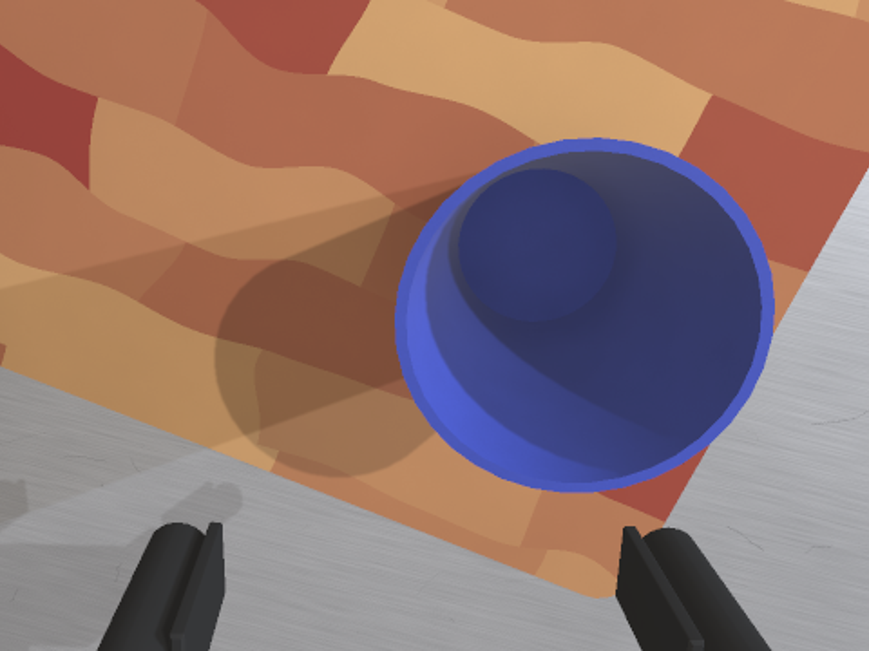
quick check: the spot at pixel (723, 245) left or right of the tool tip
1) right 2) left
1
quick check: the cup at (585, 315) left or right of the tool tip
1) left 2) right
2
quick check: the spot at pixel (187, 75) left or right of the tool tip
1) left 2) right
1
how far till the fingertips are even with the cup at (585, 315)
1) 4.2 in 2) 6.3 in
2
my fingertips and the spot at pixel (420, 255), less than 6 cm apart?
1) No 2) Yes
1
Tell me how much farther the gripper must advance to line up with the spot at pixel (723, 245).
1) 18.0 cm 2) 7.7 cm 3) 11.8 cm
2
